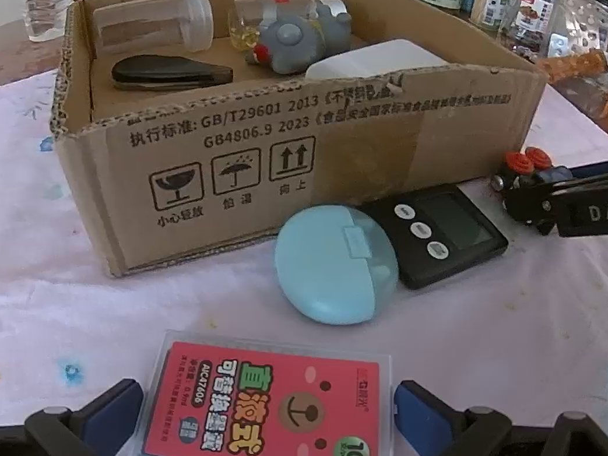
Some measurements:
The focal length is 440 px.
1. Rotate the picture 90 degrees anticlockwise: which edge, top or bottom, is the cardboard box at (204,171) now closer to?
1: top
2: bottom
2
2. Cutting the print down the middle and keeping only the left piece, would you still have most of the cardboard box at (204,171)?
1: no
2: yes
2
